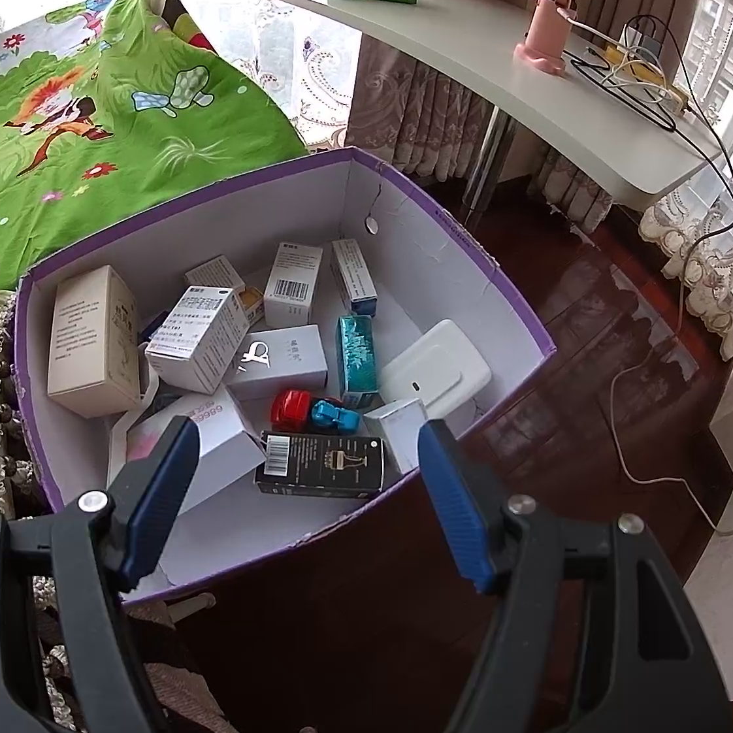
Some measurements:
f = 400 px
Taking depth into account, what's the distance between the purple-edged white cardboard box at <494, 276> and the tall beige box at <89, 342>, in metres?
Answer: 0.278 metres
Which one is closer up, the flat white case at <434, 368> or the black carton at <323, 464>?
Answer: the black carton
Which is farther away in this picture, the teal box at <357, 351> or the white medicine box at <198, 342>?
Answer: the teal box
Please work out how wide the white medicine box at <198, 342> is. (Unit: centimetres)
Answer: 5.5 centimetres
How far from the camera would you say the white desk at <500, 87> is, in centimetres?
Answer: 25.8 centimetres
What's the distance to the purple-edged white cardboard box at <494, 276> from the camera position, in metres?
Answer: 0.258 metres
